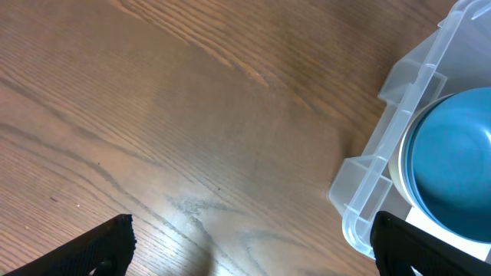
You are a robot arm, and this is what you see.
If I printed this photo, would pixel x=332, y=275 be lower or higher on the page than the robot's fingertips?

Pixel x=332, y=275 is lower in the photo.

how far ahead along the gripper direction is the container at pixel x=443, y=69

Looks like 30.0 centimeters.

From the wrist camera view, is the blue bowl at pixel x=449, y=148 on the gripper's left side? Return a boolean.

False

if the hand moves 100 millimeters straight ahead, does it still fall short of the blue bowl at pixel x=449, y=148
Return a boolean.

True

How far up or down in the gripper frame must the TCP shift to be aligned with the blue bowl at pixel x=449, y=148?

Move the gripper 8.1 centimeters down.

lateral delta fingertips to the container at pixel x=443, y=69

28.8 centimeters to the right, approximately.

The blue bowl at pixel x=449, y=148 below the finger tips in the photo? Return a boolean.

False.

